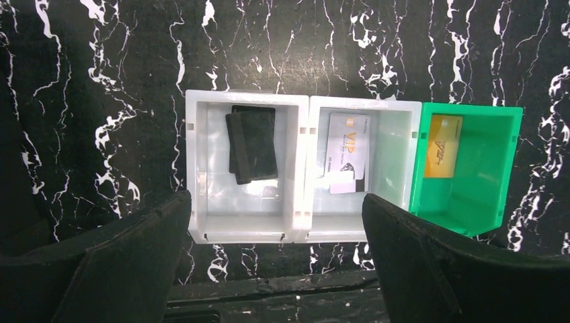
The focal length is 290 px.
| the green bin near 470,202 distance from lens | 37.9cm |
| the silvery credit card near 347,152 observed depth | 38.3cm |
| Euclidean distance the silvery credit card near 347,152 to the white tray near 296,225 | 12.8cm |
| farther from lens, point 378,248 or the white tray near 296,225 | the white tray near 296,225 |
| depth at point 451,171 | 40.4cm |
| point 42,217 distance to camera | 35.4cm |
